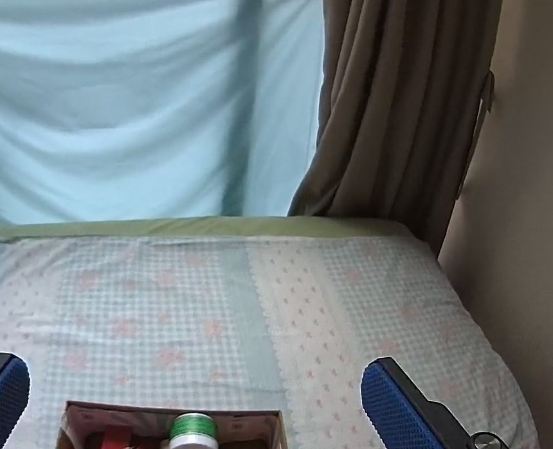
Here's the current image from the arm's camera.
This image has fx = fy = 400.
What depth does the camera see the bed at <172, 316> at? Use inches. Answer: 29.6 inches
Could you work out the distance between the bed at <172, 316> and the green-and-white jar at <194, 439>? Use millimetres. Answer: 325 millimetres
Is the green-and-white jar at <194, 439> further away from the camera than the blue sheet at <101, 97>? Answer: no
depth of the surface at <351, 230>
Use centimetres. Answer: 108.4 centimetres
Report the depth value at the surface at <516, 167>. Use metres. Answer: 0.921 metres
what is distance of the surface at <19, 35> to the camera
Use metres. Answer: 0.803 metres
